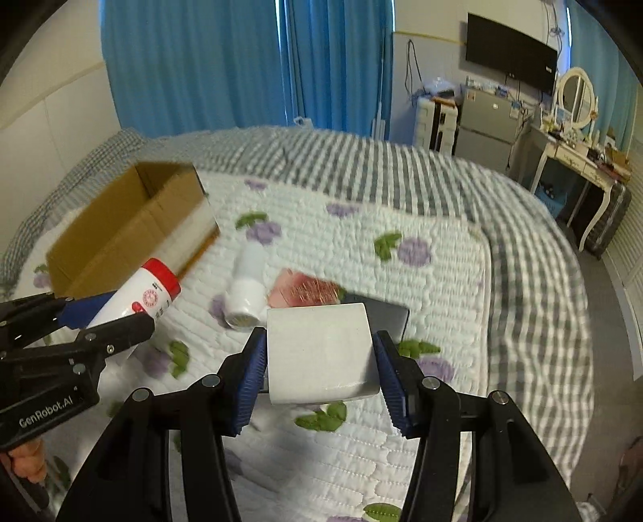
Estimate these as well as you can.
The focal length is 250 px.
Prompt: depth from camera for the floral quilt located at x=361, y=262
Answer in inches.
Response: 11.5

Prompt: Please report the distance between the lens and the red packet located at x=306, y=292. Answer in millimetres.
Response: 266

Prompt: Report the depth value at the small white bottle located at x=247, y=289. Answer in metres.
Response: 0.225

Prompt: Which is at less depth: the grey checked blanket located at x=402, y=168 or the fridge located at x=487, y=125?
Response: grey checked blanket

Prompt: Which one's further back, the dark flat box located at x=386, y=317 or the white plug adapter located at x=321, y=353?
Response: dark flat box

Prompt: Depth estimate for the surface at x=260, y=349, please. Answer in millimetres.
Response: 93

